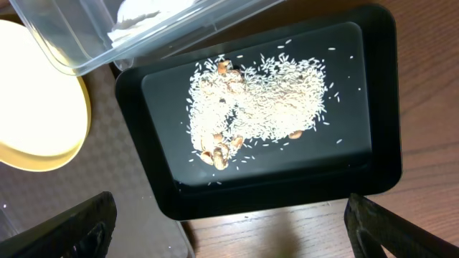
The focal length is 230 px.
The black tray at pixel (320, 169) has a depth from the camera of 29cm.
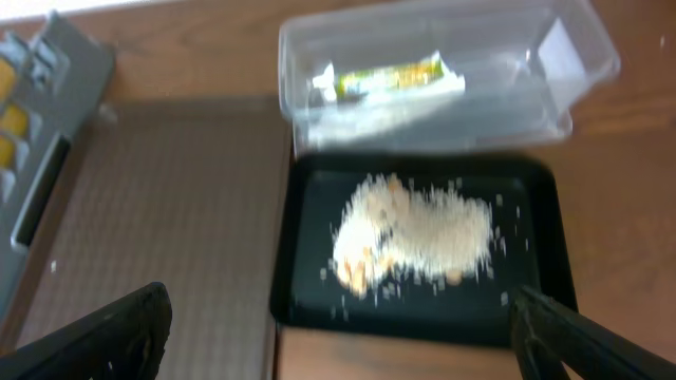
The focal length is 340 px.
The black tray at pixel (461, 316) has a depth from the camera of 33cm.
